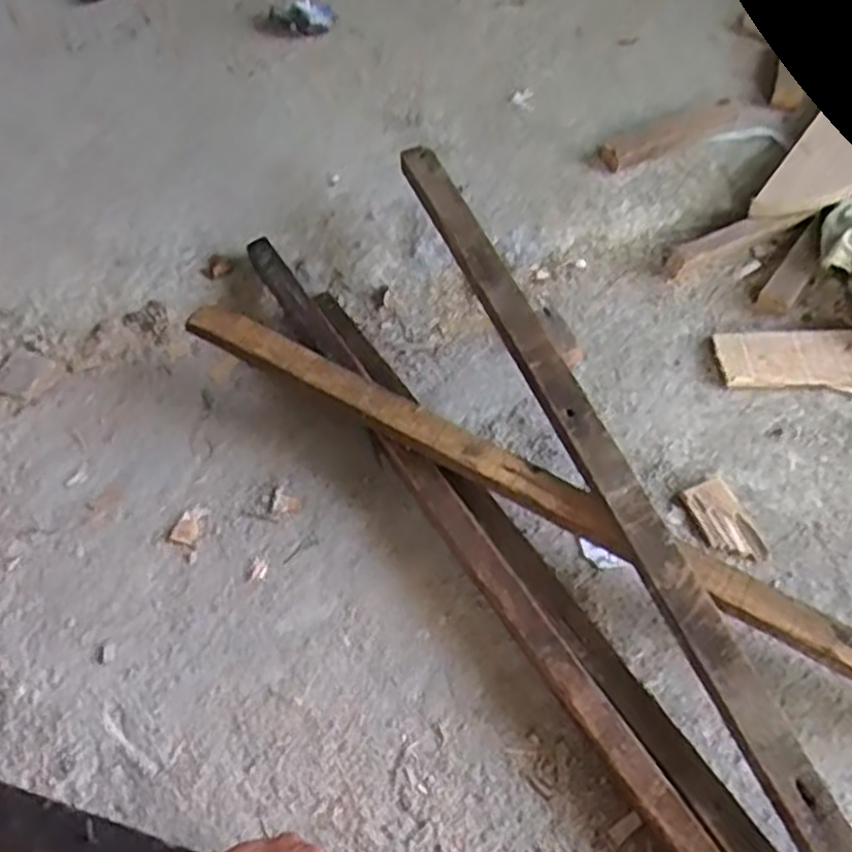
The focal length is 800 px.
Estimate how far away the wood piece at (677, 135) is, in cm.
90.8
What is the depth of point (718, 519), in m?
0.66
